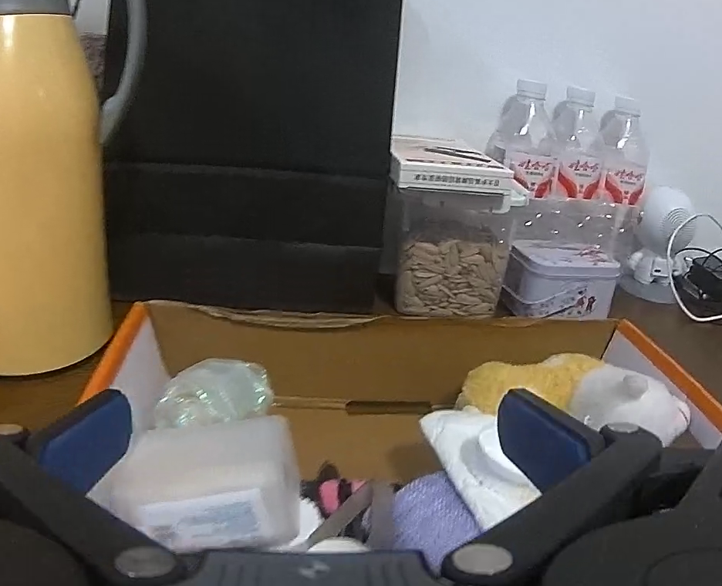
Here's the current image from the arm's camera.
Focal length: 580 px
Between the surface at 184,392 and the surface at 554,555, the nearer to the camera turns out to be the surface at 554,555.
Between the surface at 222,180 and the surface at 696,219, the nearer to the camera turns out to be the surface at 222,180.
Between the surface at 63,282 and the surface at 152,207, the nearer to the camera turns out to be the surface at 63,282.
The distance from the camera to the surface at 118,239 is 47.9 cm.
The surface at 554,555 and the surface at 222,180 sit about 45.1 cm from each other.
